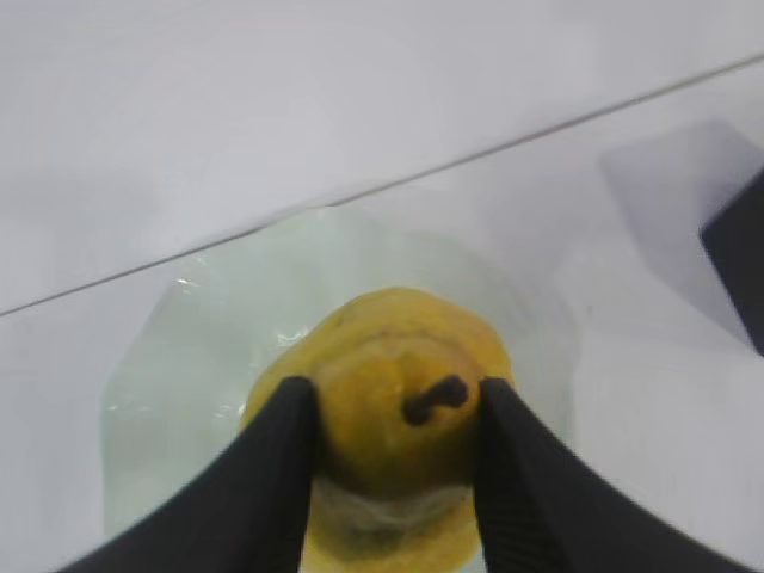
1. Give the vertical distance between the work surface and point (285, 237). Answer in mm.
37mm.
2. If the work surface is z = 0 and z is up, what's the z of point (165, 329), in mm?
19mm.
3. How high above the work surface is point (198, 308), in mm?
29mm.
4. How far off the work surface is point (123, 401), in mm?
19mm.
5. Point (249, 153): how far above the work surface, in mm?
0mm.
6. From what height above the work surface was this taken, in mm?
324mm.
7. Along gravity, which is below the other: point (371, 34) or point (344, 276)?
Point (371, 34).
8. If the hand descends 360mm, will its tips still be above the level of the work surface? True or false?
False.
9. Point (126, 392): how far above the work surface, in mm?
18mm.
